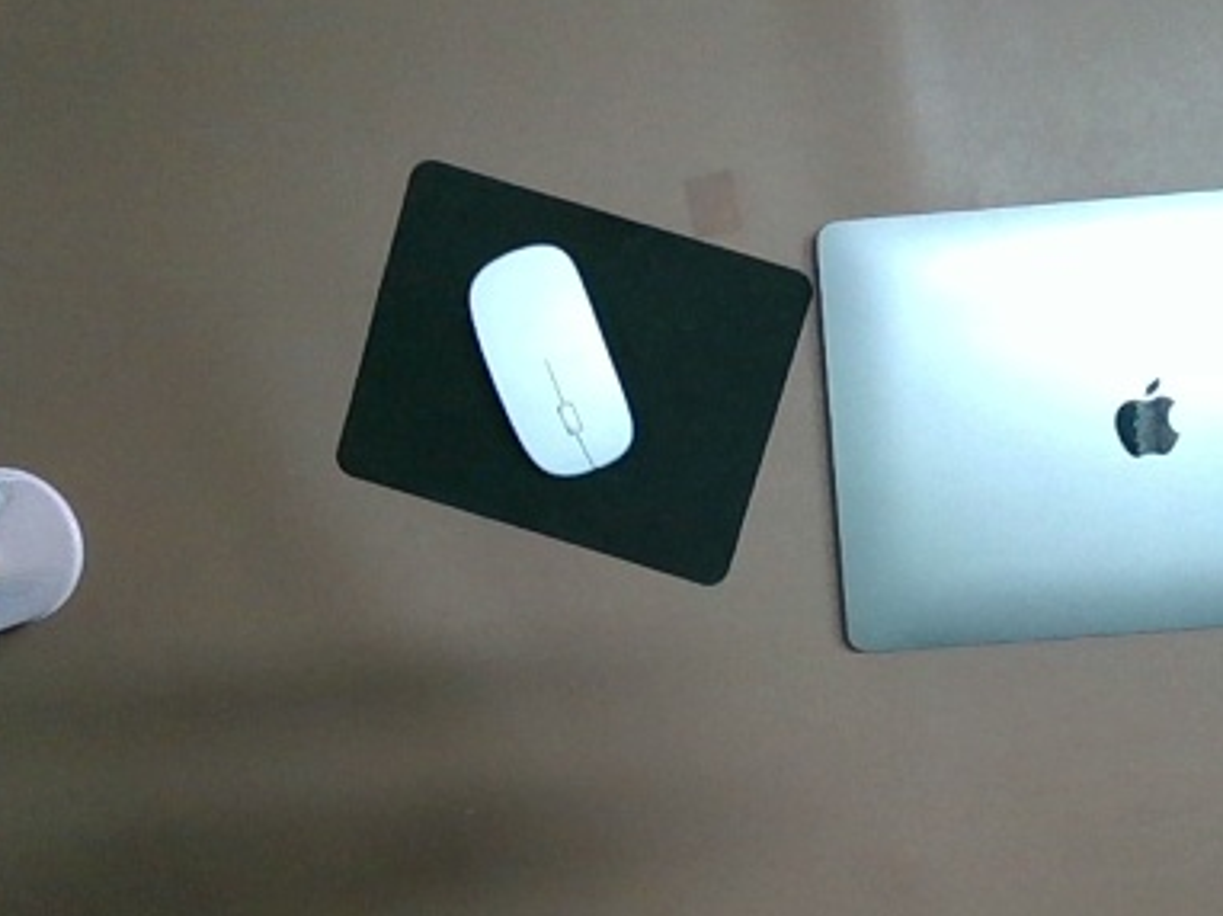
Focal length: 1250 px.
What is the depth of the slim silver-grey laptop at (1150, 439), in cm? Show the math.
True span: about 21.0 cm
Edge pixels: (1132, 199), (1165, 630)
Span in the image = sqrt((1165 - 1132)^2 + (630 - 199)^2) = 432 px
Distance from the camera = focal length * true span / span in the image = 1250 * 21.0 / 432 = 60.8 cm
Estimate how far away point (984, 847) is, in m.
0.64
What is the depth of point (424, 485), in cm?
62.6
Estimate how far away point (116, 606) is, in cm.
64.1
